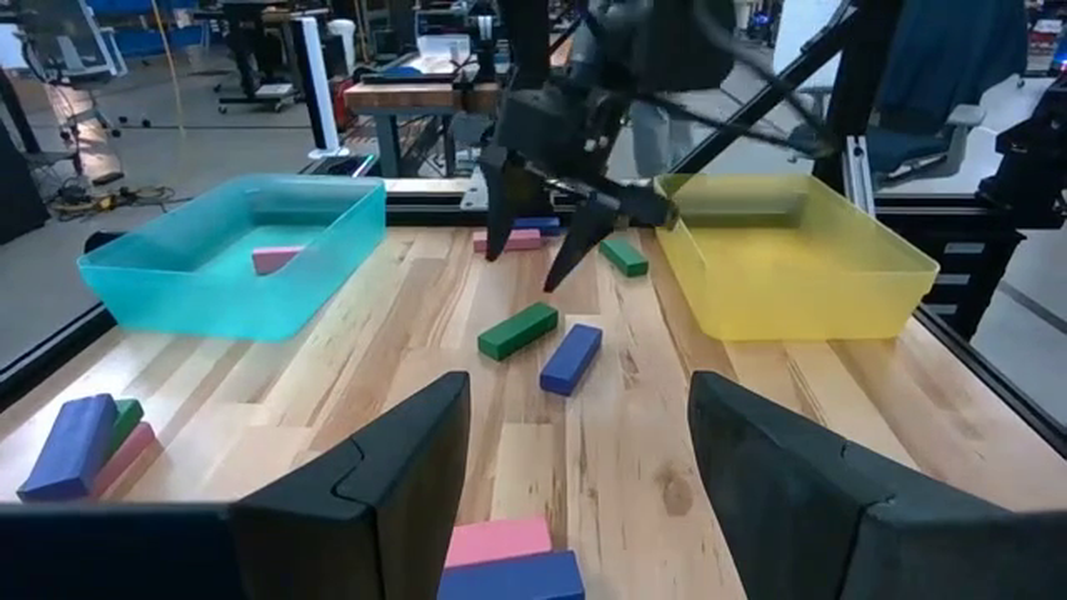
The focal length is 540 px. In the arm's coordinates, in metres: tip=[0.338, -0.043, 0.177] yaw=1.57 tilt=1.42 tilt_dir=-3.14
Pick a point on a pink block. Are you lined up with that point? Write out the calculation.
Pink block: at (497, 537)
Where the gripper would land if it went straight down: below the image
Offset right in the image ~ -0.034 m
Offset up in the image ~ 0.101 m
Image right, in the arm's axes = (cos(yaw), sin(yaw)) = (cos(1.57), sin(1.57)) = (0.001, 1.000)
Image up, in the arm's axes = (-sin(yaw), cos(yaw)) = (-1.000, 0.001)
Move = offset right * image right + offset up * image up = -0.034 * (0.001, 1.000) + 0.101 * (-1.000, 0.001) = (-0.101, -0.034) m
New position = tip + move = (0.338, -0.043) + (-0.101, -0.034) = (0.237, -0.077) m
Distance to move = sqrt((-0.101)**2 + (-0.034)**2) = 0.107 m
Lined up (within 0.02 m)? 0.107 >= 0.02, so no
